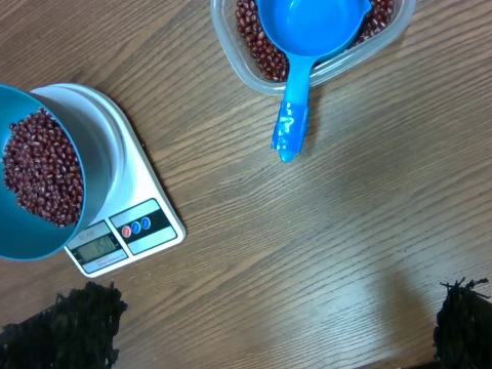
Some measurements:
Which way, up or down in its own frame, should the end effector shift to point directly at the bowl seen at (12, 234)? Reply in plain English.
In the gripper frame, pointing straight at the bowl seen at (12, 234) requires the gripper to move down.
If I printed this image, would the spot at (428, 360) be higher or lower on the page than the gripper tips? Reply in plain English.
The spot at (428, 360) is lower in the image.
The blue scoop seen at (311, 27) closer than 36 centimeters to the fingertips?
Yes
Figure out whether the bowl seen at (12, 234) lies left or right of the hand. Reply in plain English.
The lateral correction needed for the bowl seen at (12, 234) is to the left.
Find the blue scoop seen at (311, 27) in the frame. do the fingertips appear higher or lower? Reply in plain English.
In the frame, the fingertips appear lower than the blue scoop seen at (311, 27).
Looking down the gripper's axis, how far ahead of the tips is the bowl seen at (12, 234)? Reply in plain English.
In the pointing direction, the distance still to close between the jaws and the bowl seen at (12, 234) is 8.6 inches.
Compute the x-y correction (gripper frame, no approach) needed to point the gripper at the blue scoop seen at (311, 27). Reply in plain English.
The alignment correction needed for the blue scoop seen at (311, 27) in the gripper's frame is 1.0 inches right and 2.9 inches up.
